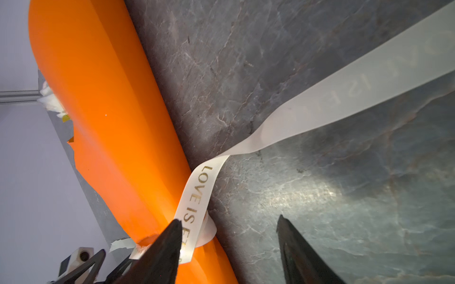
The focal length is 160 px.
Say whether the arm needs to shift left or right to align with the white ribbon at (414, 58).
Right.

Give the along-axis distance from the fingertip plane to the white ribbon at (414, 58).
2.3cm.

